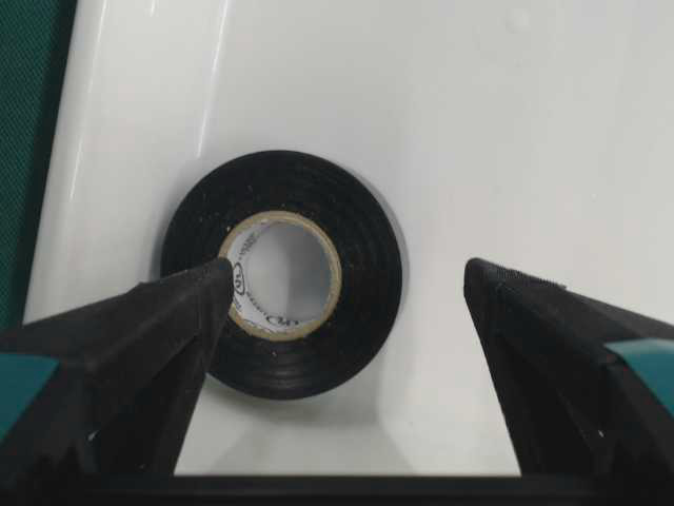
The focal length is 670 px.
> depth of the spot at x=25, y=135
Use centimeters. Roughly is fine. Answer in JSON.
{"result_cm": 22}
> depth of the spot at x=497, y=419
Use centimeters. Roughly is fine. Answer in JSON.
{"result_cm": 19}
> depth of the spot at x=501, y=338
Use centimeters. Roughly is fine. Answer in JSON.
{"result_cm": 14}
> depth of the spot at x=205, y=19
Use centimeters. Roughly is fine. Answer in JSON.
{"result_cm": 20}
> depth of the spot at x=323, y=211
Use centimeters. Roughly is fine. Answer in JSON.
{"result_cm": 18}
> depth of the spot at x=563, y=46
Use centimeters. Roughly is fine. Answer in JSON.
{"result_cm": 18}
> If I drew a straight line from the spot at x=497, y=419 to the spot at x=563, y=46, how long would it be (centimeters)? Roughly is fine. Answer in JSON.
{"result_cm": 11}
